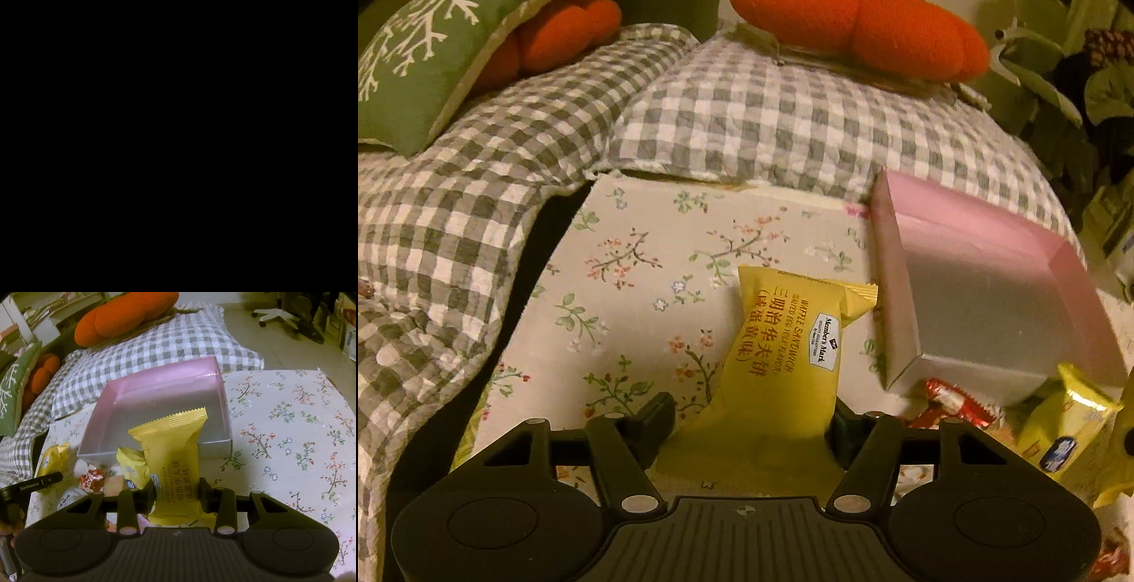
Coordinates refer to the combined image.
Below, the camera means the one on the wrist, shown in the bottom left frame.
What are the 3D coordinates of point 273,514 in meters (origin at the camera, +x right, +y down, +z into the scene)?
(0.044, 0.032, 0.060)

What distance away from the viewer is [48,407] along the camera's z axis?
0.424 meters

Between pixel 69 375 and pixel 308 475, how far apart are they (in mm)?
628

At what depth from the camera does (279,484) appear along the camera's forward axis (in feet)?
0.595

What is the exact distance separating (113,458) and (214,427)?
0.163 m

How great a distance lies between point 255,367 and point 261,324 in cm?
127.8

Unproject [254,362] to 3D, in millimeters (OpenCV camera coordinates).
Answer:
(173, -178, 304)

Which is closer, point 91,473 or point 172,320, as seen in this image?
point 91,473

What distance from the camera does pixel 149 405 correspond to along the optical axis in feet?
1.065

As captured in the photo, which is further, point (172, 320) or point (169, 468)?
point (172, 320)

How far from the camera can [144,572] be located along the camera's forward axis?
0.118 ft

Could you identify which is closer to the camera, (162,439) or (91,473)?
(162,439)

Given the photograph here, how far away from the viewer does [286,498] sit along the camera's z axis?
0.170 meters

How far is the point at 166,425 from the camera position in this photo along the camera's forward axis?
0.374 ft

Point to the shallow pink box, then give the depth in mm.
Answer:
(165, 385), 343 mm

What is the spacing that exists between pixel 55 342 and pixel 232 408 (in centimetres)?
86.0

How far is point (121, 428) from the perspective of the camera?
314 millimetres

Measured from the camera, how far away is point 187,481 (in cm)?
11.8
